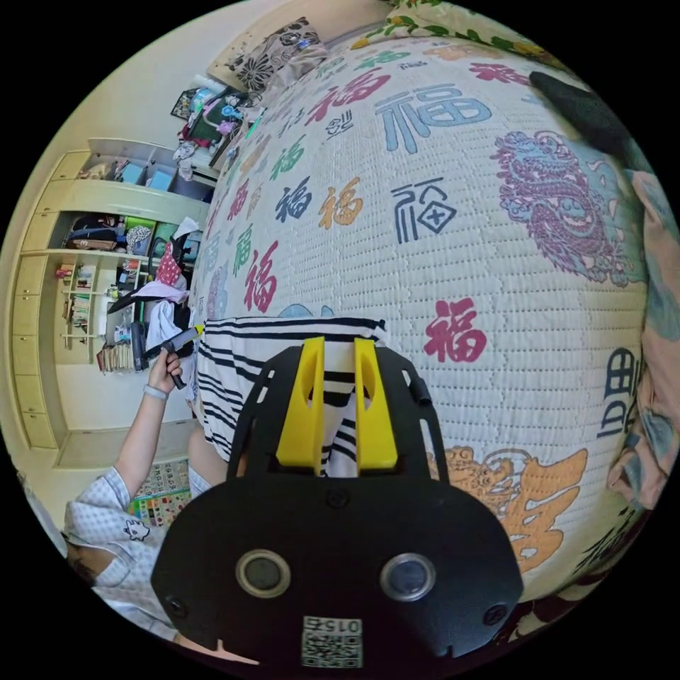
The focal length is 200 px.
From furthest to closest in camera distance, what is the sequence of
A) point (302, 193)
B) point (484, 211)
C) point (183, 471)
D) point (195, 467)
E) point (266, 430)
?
point (183, 471), point (195, 467), point (302, 193), point (484, 211), point (266, 430)

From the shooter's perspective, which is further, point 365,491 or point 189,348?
point 189,348

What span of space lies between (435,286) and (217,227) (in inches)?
32.41

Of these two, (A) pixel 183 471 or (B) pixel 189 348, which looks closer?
(B) pixel 189 348

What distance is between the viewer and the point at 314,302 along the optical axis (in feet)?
0.824

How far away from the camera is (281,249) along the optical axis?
11.73 inches

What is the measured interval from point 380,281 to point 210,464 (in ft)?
2.471

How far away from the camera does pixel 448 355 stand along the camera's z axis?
15.2cm

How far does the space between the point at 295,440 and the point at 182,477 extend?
2.435 m

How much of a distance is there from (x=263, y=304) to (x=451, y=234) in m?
0.294

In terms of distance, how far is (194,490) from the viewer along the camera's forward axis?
45.1 centimetres

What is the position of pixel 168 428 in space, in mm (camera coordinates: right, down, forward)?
(-2526, 1244, 2173)

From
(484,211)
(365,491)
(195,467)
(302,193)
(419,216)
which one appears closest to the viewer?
(365,491)

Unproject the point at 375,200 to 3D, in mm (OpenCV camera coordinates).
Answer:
(44, -167, 191)

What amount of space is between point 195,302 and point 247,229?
0.515 metres

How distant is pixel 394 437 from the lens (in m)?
0.065

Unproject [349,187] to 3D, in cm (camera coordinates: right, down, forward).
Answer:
(1.7, -20.8, 21.3)

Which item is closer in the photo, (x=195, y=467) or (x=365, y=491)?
(x=365, y=491)

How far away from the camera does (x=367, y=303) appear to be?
20.3 cm

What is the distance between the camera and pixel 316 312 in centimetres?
24.8

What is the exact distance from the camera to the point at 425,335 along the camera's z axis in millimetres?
165

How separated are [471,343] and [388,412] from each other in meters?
0.114

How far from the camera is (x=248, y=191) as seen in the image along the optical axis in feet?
1.444
